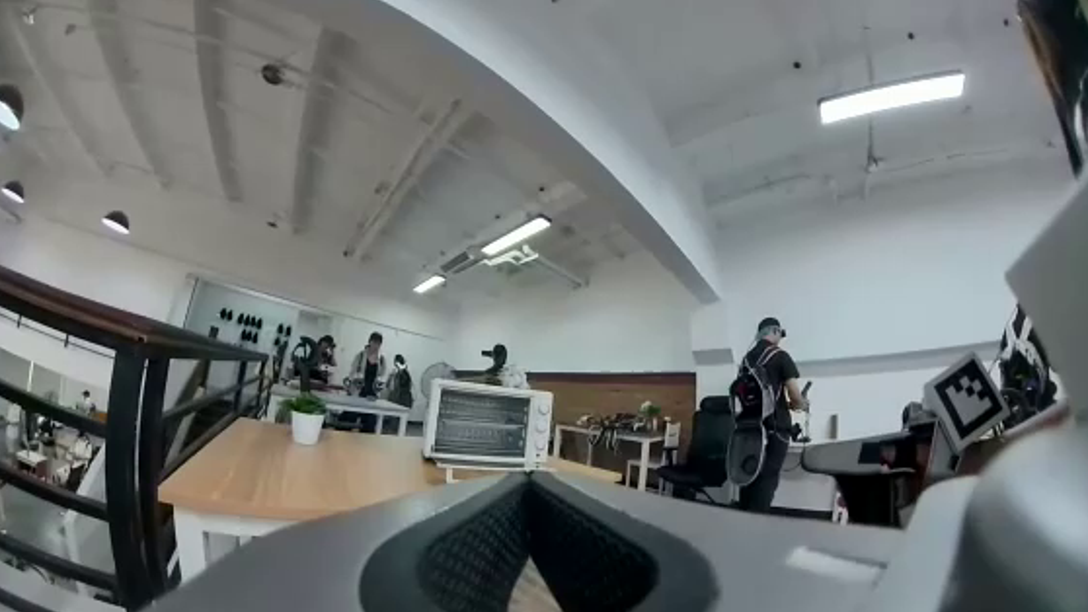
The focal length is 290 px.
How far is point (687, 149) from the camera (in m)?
2.416
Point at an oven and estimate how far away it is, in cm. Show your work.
Position in the image: (490, 421)
Endpoints: (426, 423), (548, 430)
Apparent span = √((548 − 426)² + (430 − 423)²) = 122 px
Actual span ≈ 41.9 cm
Distance = focal length × actual span ÷ apparent span = 290 × 41.9 ÷ 122 = 99.6 cm
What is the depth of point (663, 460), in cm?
267.3
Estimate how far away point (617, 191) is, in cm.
155.2
